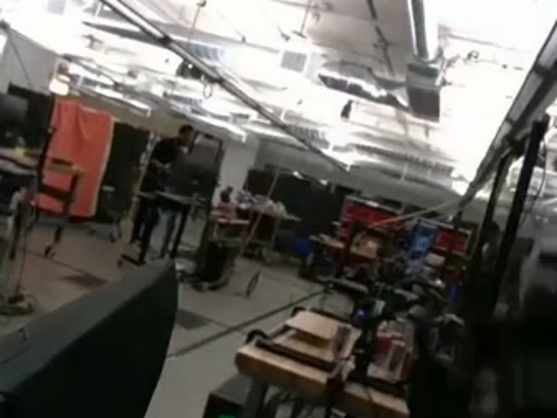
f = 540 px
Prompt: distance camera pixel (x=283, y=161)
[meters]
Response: Approximately 5.91 meters.

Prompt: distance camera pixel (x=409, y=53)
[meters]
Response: Approximately 4.77 meters.

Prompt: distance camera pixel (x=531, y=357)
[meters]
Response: Approximately 0.30 meters.

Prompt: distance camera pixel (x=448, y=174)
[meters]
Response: Approximately 5.50 meters.

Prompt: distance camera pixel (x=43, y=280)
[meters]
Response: Approximately 4.79 meters.

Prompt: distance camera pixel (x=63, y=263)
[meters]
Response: Approximately 5.36 meters.

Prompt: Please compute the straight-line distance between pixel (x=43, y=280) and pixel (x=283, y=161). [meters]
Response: Approximately 2.61 meters.

